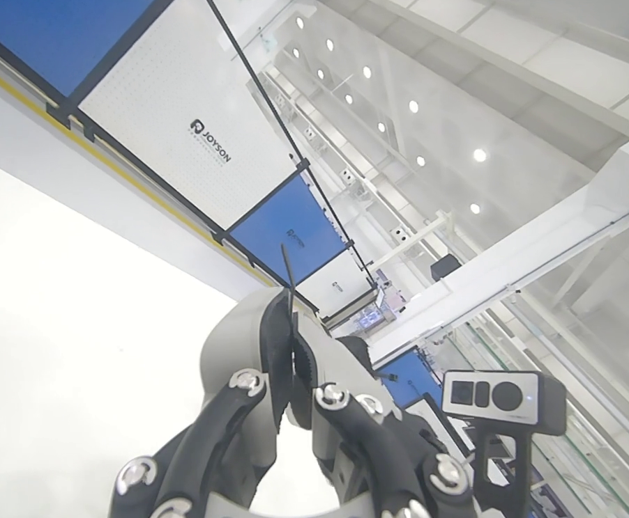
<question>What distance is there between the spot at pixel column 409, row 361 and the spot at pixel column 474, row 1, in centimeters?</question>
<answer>390.3 cm</answer>
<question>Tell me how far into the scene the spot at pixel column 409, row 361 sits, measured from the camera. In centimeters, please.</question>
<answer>362.3 cm</answer>
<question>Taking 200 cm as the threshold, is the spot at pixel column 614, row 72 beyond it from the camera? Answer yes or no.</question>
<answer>Yes</answer>
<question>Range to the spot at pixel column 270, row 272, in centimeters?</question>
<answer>329.2 cm</answer>
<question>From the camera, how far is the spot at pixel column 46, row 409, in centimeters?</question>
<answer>21.8 cm</answer>
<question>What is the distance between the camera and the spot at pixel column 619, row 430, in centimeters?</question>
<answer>388.0 cm</answer>
